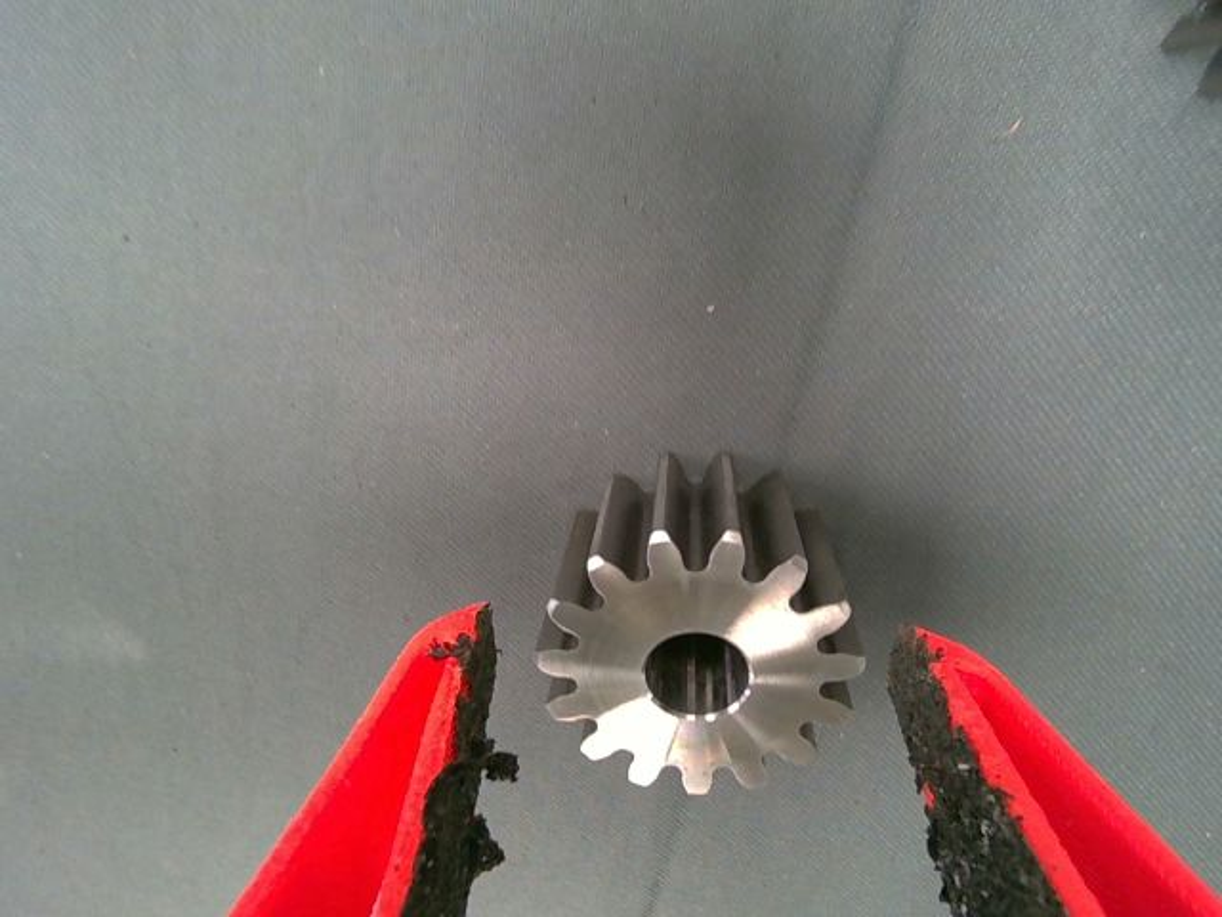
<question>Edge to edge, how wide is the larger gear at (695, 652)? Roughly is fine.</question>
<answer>Best guess: 4 cm.</answer>
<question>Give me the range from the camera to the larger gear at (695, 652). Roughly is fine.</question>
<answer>Looks like 11 cm.</answer>
